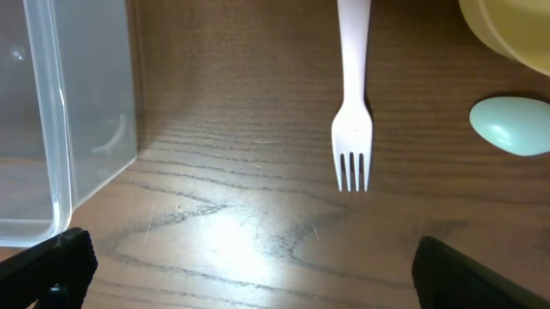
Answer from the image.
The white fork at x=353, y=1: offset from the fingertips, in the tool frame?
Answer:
Right 6.1 cm, up 6.3 cm, forward 14.0 cm.
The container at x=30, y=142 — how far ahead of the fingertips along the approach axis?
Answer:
15.7 cm.
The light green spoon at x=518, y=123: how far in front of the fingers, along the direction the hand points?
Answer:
11.2 cm.
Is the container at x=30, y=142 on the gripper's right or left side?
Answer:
Left.
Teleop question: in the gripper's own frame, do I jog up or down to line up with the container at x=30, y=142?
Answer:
Down.
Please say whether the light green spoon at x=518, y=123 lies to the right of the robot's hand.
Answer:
Yes.
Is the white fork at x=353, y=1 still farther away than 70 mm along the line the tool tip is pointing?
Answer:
Yes.
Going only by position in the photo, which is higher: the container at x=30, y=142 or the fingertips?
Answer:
The container at x=30, y=142.
